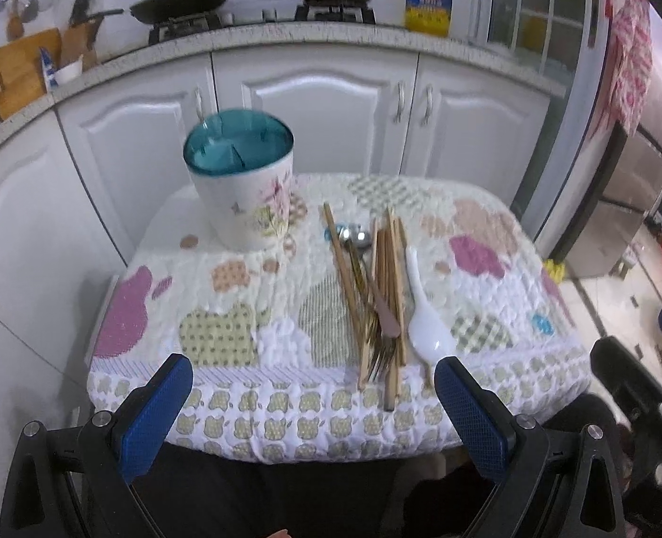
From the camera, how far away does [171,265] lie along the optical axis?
32.3cm

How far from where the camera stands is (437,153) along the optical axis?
2.312 feet

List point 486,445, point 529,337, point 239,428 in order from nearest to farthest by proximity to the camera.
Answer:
point 486,445 < point 239,428 < point 529,337

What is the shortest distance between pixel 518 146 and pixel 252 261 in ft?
2.727

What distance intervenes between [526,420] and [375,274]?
0.854 ft

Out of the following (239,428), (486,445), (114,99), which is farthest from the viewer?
(114,99)

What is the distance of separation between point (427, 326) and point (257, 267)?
0.642 ft

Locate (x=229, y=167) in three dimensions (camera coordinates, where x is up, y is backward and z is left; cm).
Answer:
(12.5, -32.6, 12.2)

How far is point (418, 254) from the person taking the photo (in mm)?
354

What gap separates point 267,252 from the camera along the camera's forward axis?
343mm

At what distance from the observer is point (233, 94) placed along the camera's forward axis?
53.2 cm

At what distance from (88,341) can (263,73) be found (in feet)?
2.768

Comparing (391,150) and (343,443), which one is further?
(391,150)

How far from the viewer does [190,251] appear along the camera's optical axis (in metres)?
0.339

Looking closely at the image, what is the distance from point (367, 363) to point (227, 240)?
212mm

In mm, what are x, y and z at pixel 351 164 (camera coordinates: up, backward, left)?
(266, -711, -53)

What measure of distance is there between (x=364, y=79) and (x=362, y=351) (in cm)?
57.4

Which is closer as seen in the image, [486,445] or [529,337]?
[486,445]

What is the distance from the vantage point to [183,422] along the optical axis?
20.0cm

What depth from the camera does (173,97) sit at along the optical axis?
500 millimetres

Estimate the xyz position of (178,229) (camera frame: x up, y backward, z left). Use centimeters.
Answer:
(5.8, -37.0, 21.5)

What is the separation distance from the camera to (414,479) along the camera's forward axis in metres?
0.477

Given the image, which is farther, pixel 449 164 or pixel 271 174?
pixel 449 164
